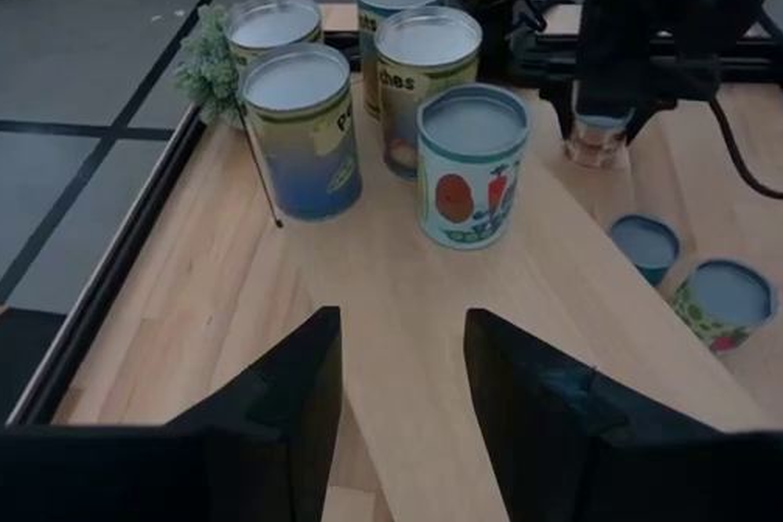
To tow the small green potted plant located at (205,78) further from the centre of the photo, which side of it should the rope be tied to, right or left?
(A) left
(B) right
(A)
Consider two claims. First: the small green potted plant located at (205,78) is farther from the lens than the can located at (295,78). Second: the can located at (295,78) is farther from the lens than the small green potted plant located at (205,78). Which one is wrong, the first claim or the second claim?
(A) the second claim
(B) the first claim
(A)
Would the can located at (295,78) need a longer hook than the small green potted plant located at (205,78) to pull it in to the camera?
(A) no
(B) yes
(A)
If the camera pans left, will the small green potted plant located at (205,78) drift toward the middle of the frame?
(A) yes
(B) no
(A)
